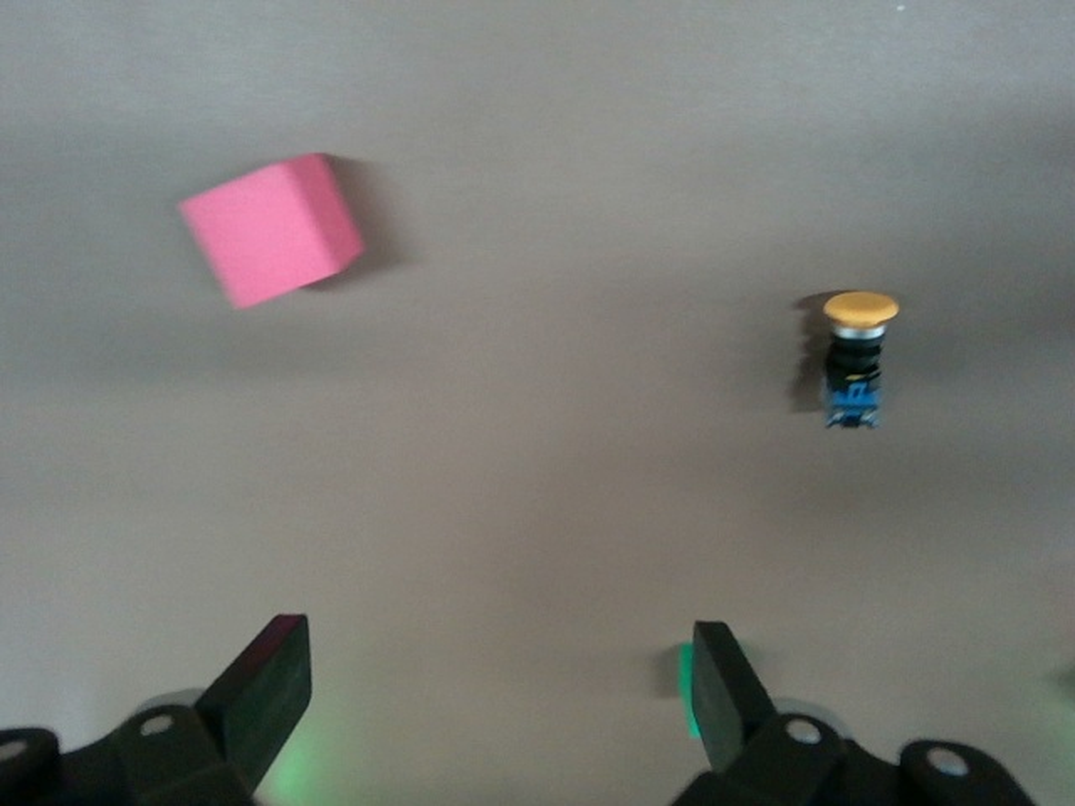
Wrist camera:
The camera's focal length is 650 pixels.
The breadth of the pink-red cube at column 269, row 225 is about 8 cm.
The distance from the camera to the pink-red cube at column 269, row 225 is 33 cm.
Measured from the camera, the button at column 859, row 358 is 39 cm away.
